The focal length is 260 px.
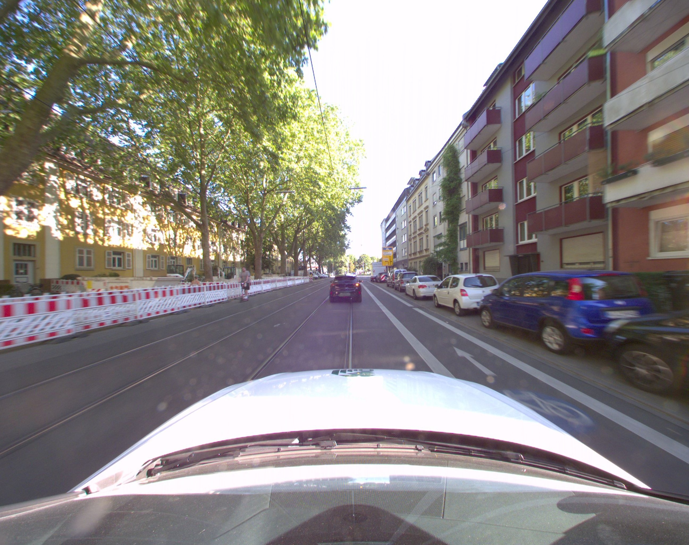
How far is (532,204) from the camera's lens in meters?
15.8

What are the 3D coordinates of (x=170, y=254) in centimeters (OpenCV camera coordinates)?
(-2186, -195, 3152)

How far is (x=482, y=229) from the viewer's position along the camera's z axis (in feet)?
70.5

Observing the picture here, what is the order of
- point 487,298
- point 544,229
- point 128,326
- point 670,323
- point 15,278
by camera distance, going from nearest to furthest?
point 670,323 < point 487,298 < point 128,326 < point 544,229 < point 15,278

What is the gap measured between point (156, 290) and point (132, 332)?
328cm

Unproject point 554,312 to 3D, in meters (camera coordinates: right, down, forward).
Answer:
(3.83, 0.77, 4.80)

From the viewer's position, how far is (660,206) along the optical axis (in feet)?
28.3

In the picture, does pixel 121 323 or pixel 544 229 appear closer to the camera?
pixel 121 323

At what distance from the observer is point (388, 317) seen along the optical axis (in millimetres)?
8662

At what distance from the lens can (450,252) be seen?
24.4 metres

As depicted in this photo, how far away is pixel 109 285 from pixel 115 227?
17.3 m

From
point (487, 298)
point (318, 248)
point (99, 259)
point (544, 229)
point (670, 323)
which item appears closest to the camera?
point (670, 323)

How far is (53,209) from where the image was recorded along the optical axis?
62.7 feet

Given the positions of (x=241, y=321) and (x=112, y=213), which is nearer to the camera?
(x=241, y=321)

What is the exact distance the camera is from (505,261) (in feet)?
59.9

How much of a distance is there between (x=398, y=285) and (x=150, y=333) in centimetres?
1658

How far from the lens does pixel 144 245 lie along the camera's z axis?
27519 mm

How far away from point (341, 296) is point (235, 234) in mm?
43860

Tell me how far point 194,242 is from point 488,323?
1546 inches

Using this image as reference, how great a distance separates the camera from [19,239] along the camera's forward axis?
1711cm

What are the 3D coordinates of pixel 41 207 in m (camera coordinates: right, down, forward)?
(-21.93, -4.46, 18.38)

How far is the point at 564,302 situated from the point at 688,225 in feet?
25.2

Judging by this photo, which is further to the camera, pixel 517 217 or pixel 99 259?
pixel 99 259
